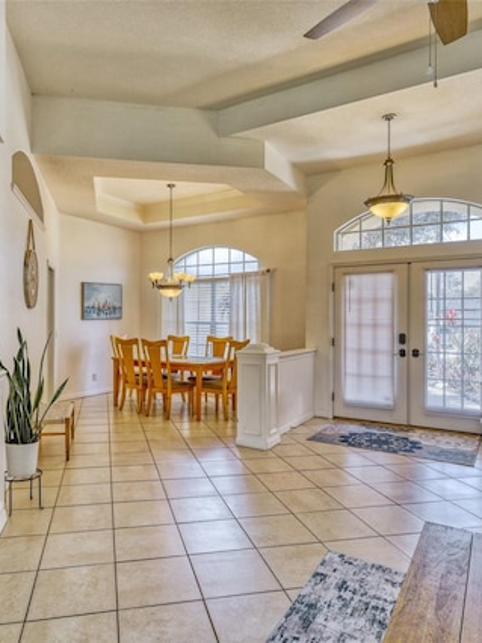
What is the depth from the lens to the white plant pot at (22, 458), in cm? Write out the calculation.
Opposite edges: (22, 443), (22, 479)
Physical span across the view ≈ 22.8 cm
Apparent span = 479 − 443 = 36 px
Focal length ≈ 440 px
Depth = focal length × physical span ÷ apparent span = 440 × 22.8 ÷ 36 = 278.7 cm
